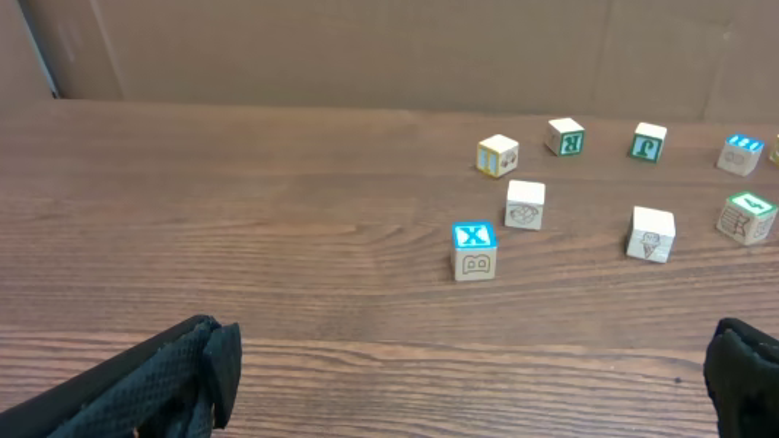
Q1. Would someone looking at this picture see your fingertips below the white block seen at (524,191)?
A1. yes

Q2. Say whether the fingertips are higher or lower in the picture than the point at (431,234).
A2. lower

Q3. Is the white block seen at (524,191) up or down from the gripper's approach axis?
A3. down

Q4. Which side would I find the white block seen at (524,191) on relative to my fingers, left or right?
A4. right

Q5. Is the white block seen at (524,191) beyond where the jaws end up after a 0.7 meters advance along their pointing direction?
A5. no

